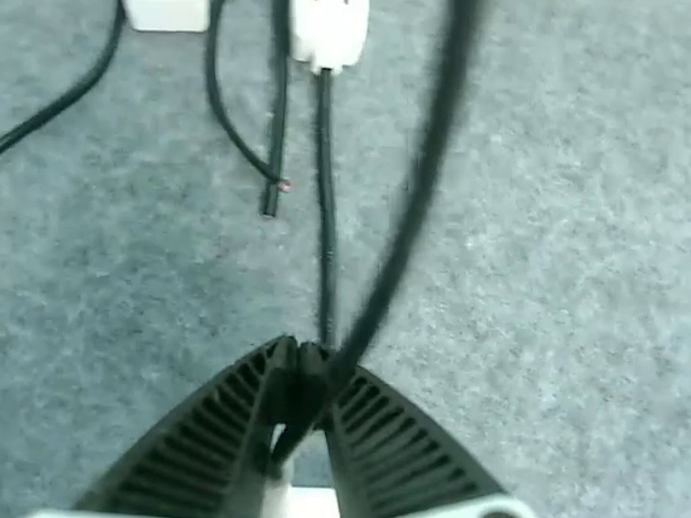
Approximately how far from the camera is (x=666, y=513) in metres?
0.181

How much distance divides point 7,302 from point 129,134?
0.069m

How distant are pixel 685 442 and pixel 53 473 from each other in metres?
0.204

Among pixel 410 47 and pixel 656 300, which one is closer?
pixel 656 300

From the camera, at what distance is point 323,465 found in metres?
0.166

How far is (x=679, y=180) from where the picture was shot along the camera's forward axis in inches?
8.90

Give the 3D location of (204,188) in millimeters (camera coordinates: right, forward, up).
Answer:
(-50, 192, 25)

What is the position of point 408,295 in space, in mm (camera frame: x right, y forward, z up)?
(22, 191, -13)

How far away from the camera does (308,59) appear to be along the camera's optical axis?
0.214 meters

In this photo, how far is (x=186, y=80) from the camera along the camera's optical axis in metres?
0.205

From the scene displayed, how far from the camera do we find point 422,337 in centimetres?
18.7

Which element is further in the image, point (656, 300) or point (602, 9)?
point (602, 9)

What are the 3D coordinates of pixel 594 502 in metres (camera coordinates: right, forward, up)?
(0.081, 0.179, -0.079)

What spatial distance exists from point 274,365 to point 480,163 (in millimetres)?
133

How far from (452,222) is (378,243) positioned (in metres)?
0.030

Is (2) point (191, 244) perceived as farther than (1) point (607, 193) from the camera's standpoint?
No

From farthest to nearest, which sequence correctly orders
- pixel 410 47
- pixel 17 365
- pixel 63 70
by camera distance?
pixel 410 47 > pixel 63 70 > pixel 17 365

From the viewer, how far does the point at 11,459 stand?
158 millimetres

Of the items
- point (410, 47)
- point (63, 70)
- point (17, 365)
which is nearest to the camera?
point (17, 365)

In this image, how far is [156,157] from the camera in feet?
0.634

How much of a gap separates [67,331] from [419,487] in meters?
0.132

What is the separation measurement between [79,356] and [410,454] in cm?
12.1

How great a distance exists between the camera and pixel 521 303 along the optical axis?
7.74 inches
